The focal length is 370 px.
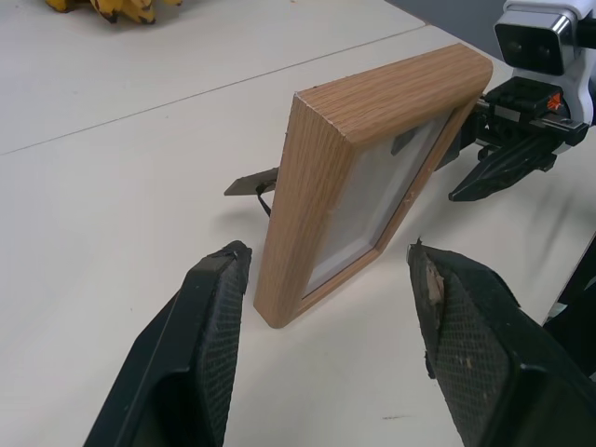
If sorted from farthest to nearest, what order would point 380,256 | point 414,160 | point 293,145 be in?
1. point 380,256
2. point 414,160
3. point 293,145

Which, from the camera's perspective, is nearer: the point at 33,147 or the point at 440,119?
the point at 440,119

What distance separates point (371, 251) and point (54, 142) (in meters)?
0.273

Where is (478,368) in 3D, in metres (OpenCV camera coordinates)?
(0.033, 0.027, 0.067)

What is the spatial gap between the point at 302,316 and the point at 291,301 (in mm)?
39

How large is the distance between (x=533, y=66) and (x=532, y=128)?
0.132ft

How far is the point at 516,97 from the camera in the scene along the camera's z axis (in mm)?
243

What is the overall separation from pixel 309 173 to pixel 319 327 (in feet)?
0.442

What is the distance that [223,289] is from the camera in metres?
0.077

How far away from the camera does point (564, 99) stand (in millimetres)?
245

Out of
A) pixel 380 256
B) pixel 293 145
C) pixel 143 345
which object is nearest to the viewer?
pixel 143 345

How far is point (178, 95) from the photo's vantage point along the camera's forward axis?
36.9 cm

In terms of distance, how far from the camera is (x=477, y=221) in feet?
1.113

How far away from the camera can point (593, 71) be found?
0.786ft

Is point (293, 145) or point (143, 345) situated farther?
point (293, 145)

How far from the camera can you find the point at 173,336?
0.064 metres

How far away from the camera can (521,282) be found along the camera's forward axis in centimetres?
30.5

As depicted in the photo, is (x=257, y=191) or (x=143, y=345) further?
(x=257, y=191)

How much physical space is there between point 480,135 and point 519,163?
4.8cm

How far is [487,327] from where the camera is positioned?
0.064m

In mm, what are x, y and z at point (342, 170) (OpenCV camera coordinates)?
(16, -20, 136)

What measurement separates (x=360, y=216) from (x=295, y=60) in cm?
31.8

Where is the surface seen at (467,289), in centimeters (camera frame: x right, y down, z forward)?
(3.4, 1.3, 7.2)
